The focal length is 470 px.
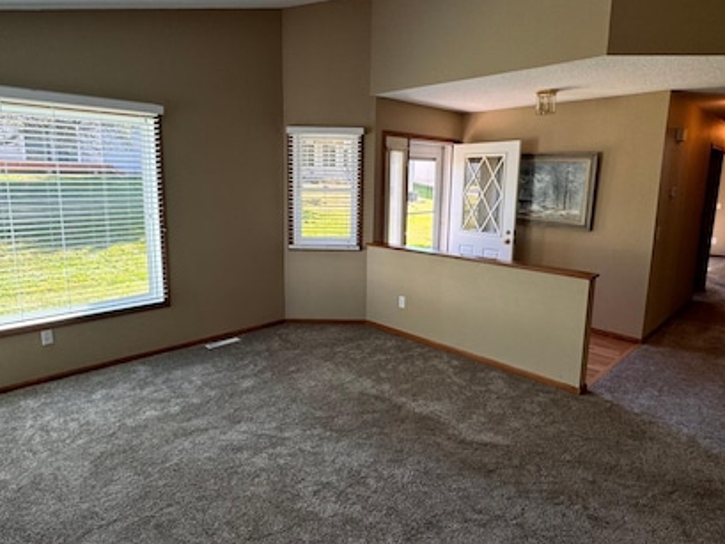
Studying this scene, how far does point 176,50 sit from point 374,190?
2.16m

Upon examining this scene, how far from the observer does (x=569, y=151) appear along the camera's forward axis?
16.1 ft

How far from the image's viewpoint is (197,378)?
361 centimetres

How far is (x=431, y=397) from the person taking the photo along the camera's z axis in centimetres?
342

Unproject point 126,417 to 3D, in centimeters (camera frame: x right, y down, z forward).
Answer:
(-153, 93, 302)

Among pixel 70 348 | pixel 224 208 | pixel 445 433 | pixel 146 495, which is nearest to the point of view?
pixel 146 495

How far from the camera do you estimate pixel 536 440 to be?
290cm

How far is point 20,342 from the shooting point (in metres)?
3.33

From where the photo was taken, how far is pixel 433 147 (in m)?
5.61

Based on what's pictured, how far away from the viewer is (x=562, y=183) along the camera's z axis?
5012mm

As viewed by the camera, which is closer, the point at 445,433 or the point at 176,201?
the point at 445,433

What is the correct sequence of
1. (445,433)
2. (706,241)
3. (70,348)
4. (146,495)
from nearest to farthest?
(146,495) < (445,433) < (70,348) < (706,241)

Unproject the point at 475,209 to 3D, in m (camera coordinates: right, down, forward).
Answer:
(1.35, -0.75, 5.62)

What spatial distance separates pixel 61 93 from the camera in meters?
3.23

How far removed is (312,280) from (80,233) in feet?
7.12

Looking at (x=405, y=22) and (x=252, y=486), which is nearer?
(x=252, y=486)

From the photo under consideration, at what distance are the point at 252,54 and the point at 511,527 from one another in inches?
162

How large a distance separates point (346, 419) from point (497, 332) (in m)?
1.55

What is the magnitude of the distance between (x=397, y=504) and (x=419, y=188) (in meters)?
3.99

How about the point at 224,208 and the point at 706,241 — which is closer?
the point at 224,208

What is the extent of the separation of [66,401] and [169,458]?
1.15 meters

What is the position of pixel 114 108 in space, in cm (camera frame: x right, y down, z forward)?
(-190, -125, 347)

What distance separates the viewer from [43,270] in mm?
3376
